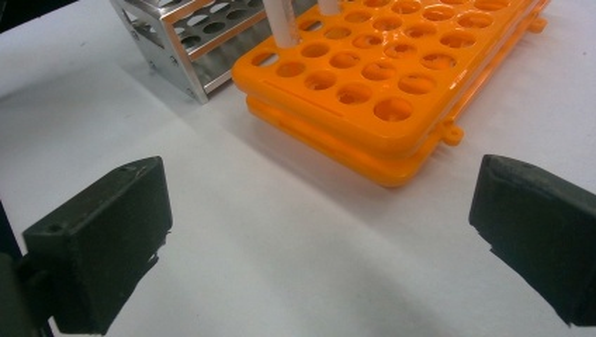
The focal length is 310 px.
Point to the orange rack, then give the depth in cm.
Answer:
[380, 77], 16.8 cm

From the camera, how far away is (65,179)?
0.222 m

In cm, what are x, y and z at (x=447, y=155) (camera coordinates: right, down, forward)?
(9.1, -0.8, 18.4)

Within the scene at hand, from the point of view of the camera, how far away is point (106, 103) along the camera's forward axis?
27.6cm

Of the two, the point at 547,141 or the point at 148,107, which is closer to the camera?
the point at 547,141

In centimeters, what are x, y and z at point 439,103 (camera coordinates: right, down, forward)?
(6.7, -3.1, 14.5)

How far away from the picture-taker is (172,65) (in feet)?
0.789

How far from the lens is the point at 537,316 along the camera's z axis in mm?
126

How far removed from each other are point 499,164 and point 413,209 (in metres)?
0.097

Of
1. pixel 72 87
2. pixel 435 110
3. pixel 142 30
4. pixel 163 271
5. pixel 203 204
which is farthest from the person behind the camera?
pixel 72 87

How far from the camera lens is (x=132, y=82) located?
11.47 inches

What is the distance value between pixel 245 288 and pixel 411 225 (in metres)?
0.091

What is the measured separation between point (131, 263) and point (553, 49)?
300 millimetres

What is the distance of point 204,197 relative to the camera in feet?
0.629

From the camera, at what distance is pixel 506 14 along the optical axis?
0.178 metres

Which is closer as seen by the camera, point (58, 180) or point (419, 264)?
point (419, 264)

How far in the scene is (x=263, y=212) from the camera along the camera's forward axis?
17.8cm

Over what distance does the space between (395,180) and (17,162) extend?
0.288 metres
